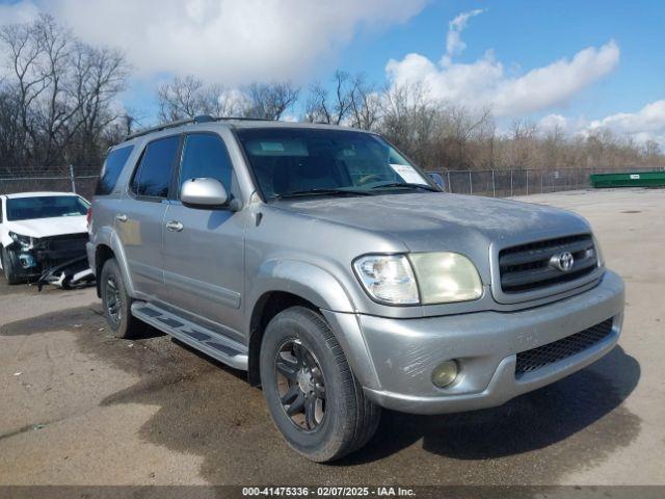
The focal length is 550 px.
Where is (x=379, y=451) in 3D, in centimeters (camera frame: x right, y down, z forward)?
(27, 116, 313)

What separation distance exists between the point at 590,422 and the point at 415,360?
165 centimetres

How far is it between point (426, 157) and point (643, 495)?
49124 millimetres

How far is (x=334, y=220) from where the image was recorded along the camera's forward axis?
9.49 ft

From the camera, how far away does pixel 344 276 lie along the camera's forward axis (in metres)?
2.65

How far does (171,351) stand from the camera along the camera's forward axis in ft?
16.9

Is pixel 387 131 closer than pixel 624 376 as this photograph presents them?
No

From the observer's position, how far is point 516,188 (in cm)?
3606

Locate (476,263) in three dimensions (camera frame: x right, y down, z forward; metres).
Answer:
(0.69, 0.07, 2.61)

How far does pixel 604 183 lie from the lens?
134ft

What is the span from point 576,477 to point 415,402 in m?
1.03

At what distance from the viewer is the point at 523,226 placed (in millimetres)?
2891

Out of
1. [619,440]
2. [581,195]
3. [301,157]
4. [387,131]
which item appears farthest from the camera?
[387,131]

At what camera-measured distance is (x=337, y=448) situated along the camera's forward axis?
280 centimetres

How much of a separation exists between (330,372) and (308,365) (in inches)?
11.6

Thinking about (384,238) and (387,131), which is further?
(387,131)

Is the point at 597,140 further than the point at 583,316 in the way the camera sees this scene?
Yes

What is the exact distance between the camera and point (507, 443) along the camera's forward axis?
3162 millimetres

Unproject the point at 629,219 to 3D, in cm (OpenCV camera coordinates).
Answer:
(836, -83, 1537)

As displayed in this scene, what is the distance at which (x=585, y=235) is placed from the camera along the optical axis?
3.24 metres

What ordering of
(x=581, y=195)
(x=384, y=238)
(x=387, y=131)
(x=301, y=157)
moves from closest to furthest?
(x=384, y=238), (x=301, y=157), (x=581, y=195), (x=387, y=131)

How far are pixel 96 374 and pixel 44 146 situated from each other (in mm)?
45006

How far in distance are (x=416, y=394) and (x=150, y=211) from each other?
294 cm
